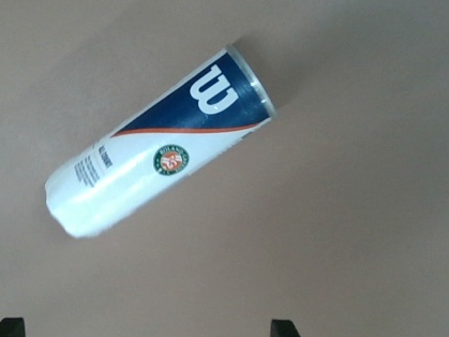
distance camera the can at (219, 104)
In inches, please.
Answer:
roughly 13.1 inches
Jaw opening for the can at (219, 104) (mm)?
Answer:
roughly 67 millimetres
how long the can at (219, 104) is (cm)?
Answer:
roughly 20.9 centimetres
